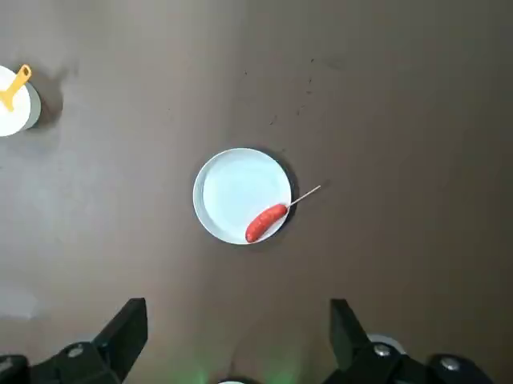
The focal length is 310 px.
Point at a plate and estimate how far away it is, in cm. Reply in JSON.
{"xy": [232, 187], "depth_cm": 58.7}
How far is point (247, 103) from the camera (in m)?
0.566
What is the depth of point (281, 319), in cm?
63.5
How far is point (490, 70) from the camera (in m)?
0.552
